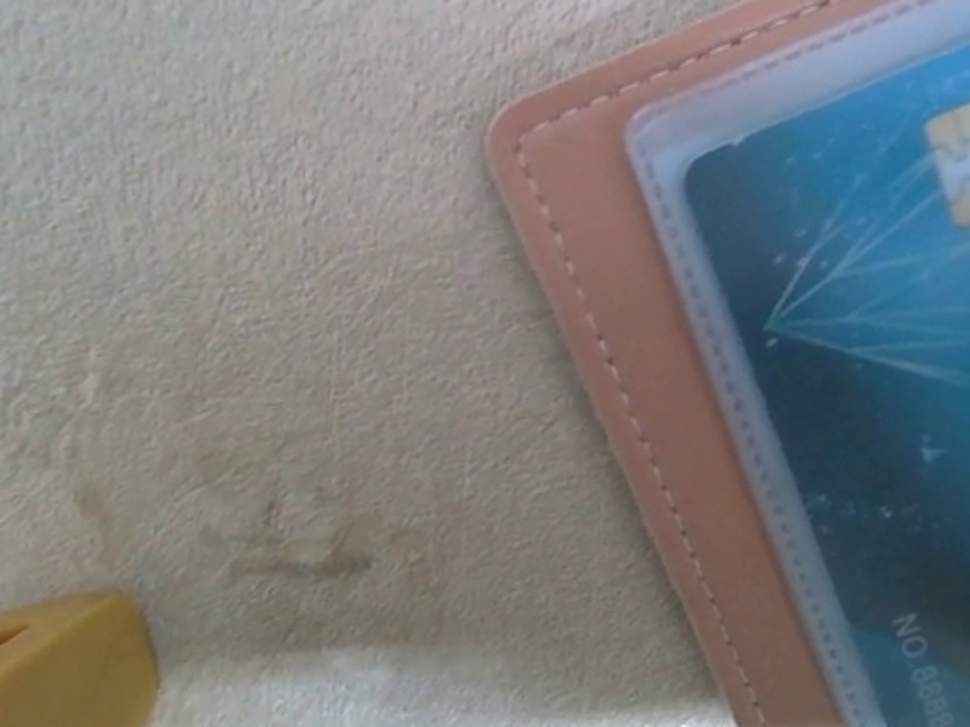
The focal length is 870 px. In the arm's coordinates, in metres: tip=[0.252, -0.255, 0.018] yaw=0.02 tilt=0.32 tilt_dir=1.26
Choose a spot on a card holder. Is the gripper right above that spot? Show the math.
Card holder: pixel (607, 351)
Going straight down, the gripper lands at: (556, 600)
Offset right in the picture ≈ 0.006 m
Offset up in the picture ≈ 0.029 m
Picture right, in the arm's axes = (cos(yaw), sin(yaw)) = (cos(0.02), sin(0.02)) = (1.000, 0.020)
Picture up, in the arm's axes = (-sin(yaw), cos(yaw)) = (-0.020, 1.000)
Move = offset right × picture right + offset up × picture up = 0.006 × (1.000, 0.020) + 0.029 × (-0.020, 1.000) = (0.005, 0.029) m
New position = tip + move = (0.252, -0.255) + (0.005, 0.029) = (0.257, -0.226) m
Distance to move = √(0.005² + 0.029²) = 0.029 m
Lined up (within 0.02 m)? 0.029 ≥ 0.02, so no
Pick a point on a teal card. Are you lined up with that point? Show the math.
Teal card: pixel (919, 418)
Going straight down, the gripper lands at: (556, 600)
Offset right in the picture ≈ 0.036 m
Offset up in the picture ≈ 0.022 m
Picture right, in the arm's axes = (cos(yaw), sin(yaw)) = (cos(0.02), sin(0.02)) = (1.000, 0.020)
Picture up, in the arm's axes = (-sin(yaw), cos(yaw)) = (-0.020, 1.000)
Move = offset right × picture right + offset up × picture up = 0.036 × (1.000, 0.020) + 0.022 × (-0.020, 1.000) = (0.036, 0.023) m
New position = tip + move = (0.252, -0.255) + (0.036, 0.023) = (0.288, -0.232) m
Distance to move = √(0.036² + 0.023²) = 0.043 m
Lined up (within 0.02 m)? 0.043 ≥ 0.02, so no
